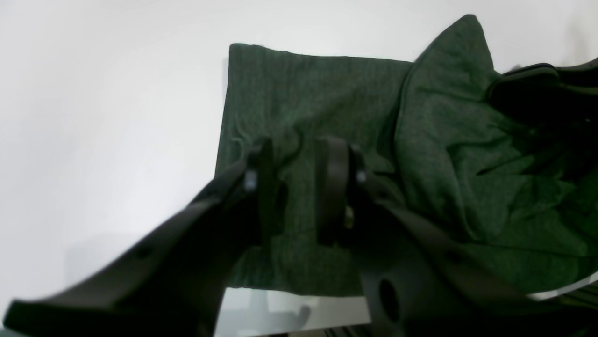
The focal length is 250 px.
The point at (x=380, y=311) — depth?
Around 3.2 inches

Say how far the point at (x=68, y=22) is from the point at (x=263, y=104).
Around 4.6 inches

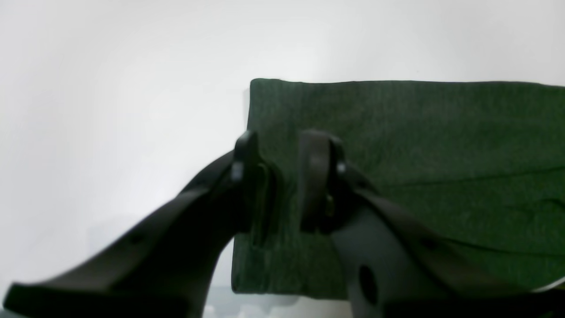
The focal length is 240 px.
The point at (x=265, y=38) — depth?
Around 6.5 inches

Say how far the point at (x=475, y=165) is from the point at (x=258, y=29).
Around 7.7 inches

